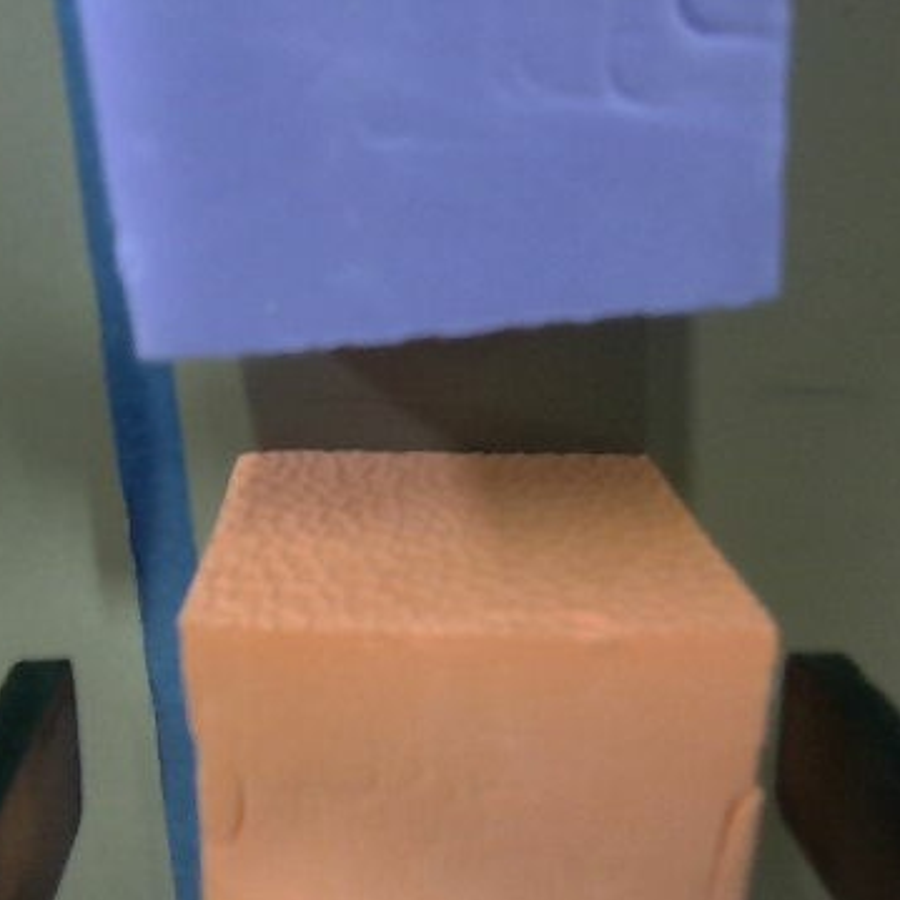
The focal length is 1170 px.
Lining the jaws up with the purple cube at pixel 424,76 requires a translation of 4 mm to the left and 76 mm up.
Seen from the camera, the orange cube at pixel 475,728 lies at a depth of 119 mm.
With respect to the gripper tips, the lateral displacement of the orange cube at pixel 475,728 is 3 mm to the right.
